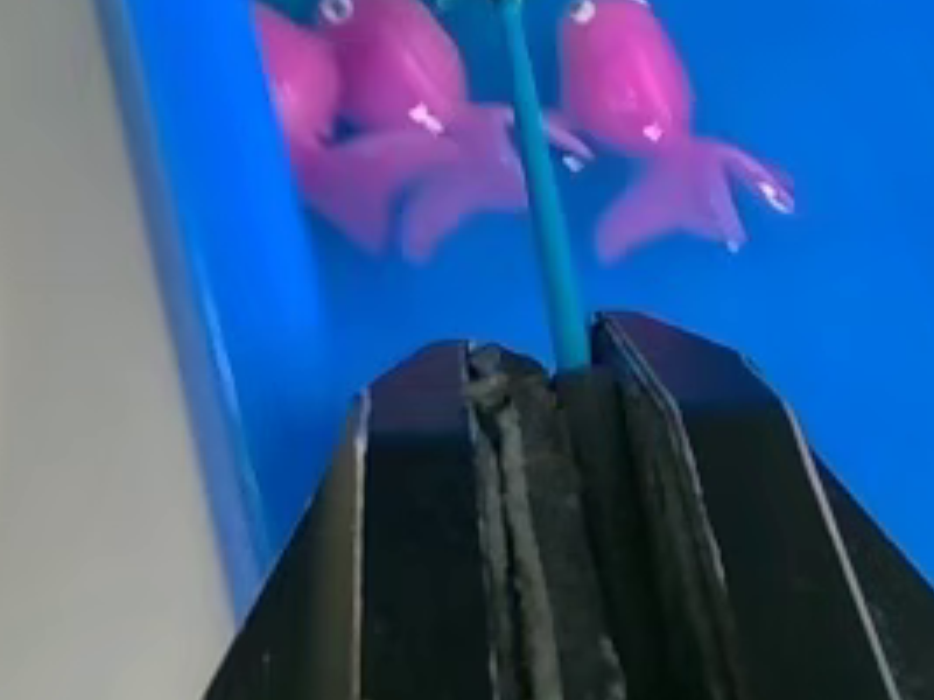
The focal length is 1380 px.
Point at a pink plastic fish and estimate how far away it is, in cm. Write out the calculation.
Position in the image: (624, 92)
Edges: (559, 48), (706, 236)
Span in the image = sqrt((706 - 559)^2 + (236 - 48)^2) = 239 px
Physical span ≈ 3.4 cm
Distance from the camera = focal length * physical span / span in the image = 1380 * 3.4 / 239 = 19.6 cm
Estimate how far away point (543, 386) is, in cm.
8.1
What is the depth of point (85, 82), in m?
0.187
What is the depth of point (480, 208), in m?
0.185
